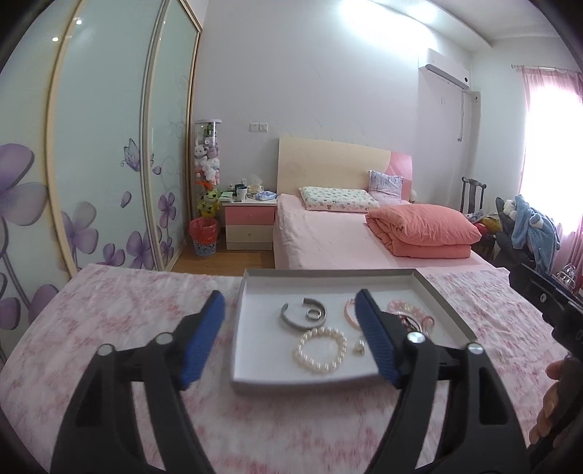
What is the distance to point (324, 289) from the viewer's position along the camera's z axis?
0.370 meters

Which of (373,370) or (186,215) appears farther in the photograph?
(186,215)

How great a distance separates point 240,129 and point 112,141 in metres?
1.338

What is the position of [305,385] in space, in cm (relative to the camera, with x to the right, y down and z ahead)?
(1.4, 14.2, 18.1)

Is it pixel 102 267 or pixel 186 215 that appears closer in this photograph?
pixel 102 267

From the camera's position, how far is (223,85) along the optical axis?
1722mm

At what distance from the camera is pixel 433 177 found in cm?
234.5

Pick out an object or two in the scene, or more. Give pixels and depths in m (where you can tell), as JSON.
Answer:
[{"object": "nightstand", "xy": [248, 226], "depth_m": 1.941}, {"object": "pink bed", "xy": [328, 233], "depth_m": 1.397}, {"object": "folded quilt", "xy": [423, 230], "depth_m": 1.100}, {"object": "white pearl bracelet", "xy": [321, 350]}, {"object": "silver cuff", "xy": [292, 321], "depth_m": 0.288}, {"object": "shallow grey tray", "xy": [255, 283], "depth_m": 0.362}]

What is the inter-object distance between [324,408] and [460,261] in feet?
4.747

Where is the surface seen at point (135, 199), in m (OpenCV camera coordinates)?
(-0.940, -0.232, 1.106)

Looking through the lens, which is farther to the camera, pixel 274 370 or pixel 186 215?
pixel 186 215

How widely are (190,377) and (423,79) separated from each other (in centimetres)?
309.5

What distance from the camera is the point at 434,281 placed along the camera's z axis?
41.2cm

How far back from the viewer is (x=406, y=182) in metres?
2.193

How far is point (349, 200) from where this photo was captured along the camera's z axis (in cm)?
182.7

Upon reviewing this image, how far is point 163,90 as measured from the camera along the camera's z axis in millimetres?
1168

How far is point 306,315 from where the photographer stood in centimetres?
31.3

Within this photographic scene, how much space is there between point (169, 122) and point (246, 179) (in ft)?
3.113
